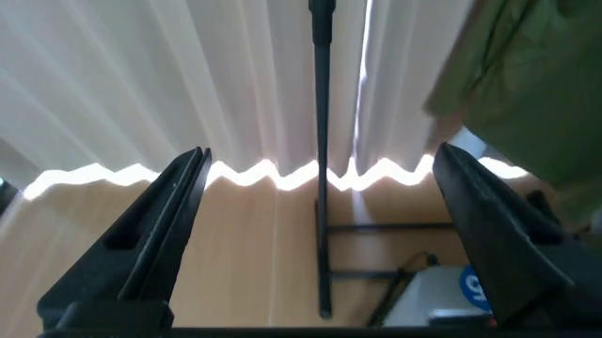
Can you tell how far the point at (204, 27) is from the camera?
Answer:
About 66.5 cm from the camera.
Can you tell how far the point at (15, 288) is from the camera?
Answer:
About 106.8 cm from the camera.
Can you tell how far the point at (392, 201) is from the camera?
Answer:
About 107.3 cm from the camera.
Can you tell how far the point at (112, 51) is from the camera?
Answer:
About 71.8 cm from the camera.
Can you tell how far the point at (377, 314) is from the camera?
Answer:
About 88.5 cm from the camera.
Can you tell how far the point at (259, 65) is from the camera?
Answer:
About 72.4 cm from the camera.
